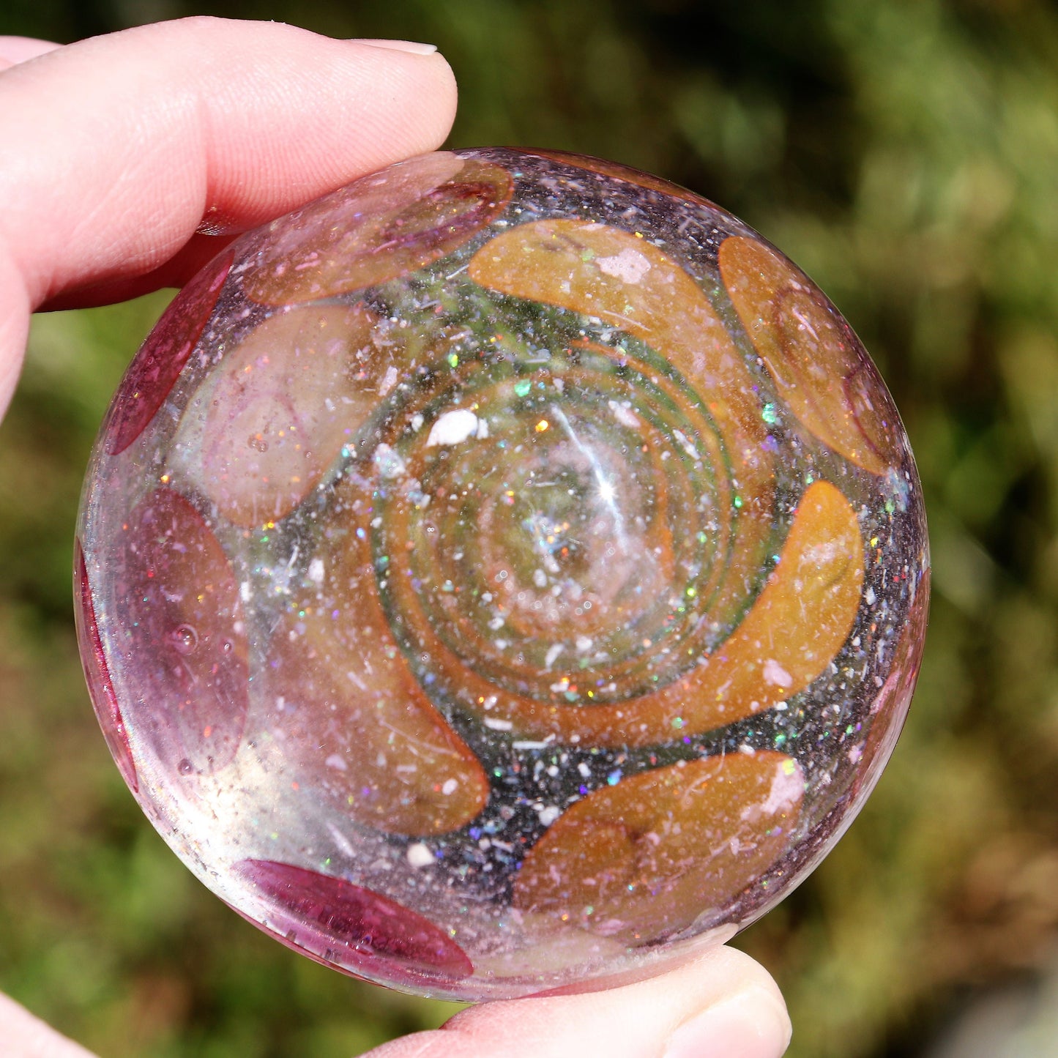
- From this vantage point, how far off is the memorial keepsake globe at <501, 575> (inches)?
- 5 inches
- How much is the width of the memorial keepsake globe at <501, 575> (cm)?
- 7 centimeters
